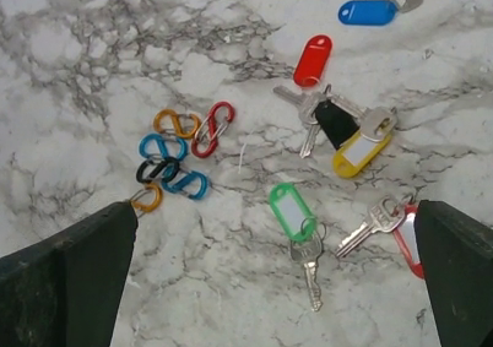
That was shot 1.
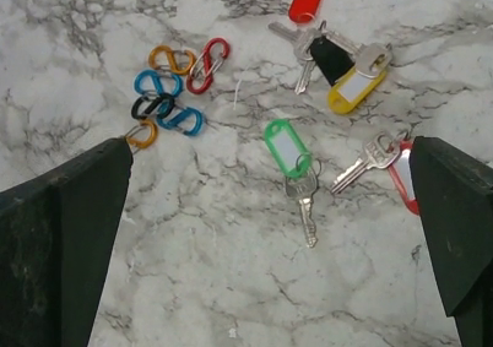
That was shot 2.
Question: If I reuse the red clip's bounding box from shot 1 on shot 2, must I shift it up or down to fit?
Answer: up

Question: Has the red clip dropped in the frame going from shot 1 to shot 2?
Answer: no

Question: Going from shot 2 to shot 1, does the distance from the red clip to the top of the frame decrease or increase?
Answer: increase

